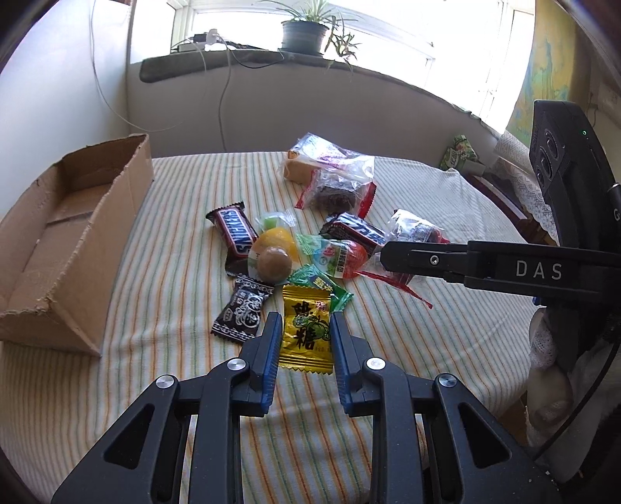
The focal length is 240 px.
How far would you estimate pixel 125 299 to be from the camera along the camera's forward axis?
14.1cm

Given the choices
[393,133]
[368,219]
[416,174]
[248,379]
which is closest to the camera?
[248,379]

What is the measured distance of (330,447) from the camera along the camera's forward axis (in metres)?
0.102

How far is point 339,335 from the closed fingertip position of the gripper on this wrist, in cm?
3.3

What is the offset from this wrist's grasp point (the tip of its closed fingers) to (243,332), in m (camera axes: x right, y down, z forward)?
(-0.039, 0.012, 0.012)

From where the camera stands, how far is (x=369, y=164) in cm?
29.7

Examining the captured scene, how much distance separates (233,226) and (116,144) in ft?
0.737

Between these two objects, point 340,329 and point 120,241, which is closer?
point 340,329

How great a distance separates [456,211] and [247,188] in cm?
32.6

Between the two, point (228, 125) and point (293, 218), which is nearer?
point (293, 218)

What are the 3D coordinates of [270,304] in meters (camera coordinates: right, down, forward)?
(-0.025, 0.033, 0.166)

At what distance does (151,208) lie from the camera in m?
0.220

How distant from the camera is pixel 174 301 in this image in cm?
15.0

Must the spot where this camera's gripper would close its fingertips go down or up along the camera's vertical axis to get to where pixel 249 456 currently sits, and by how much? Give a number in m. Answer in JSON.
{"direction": "down", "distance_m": 0.071}

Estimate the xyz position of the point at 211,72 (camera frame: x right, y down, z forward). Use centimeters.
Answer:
(-25.2, -49.8, 45.8)

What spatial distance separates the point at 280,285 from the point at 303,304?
55mm

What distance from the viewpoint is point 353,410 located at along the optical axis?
0.218 ft

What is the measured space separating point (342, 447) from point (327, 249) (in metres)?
0.148

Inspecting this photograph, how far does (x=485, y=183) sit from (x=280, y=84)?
2.903 ft

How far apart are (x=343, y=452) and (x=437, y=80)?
205.9 cm

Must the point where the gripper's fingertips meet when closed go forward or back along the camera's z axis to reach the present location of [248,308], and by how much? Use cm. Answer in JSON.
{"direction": "forward", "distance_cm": 1.9}

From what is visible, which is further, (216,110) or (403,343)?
(216,110)

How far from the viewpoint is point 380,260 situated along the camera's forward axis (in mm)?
141

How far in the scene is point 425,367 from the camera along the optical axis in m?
0.146

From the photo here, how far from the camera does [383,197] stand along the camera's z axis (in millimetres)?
311

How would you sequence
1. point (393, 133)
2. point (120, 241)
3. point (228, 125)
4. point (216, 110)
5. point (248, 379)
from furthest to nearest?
1. point (393, 133)
2. point (228, 125)
3. point (216, 110)
4. point (120, 241)
5. point (248, 379)

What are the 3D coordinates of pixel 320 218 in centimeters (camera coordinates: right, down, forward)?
(1.6, -4.2, 25.1)
